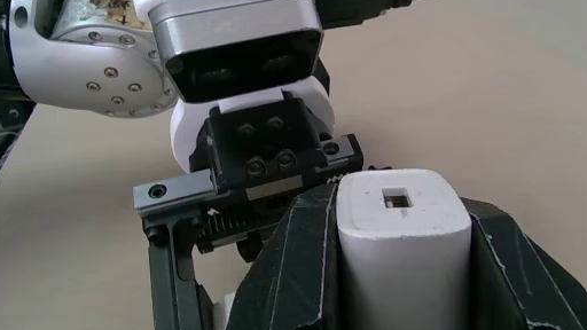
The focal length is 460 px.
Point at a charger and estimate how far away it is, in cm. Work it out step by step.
Position in the image: (401, 241)
Opposite edges: (352, 293), (466, 291)
Size in pixels = sqrt((466 - 352)^2 + (293 - 291)^2) = 114 px
True size ≈ 1.8 cm
Distance from the camera = focal length * true size / size in pixels = 460 * 1.8 / 114 = 7.3 cm
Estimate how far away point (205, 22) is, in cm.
10.7
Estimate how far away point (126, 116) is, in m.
0.229
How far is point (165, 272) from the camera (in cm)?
13.8
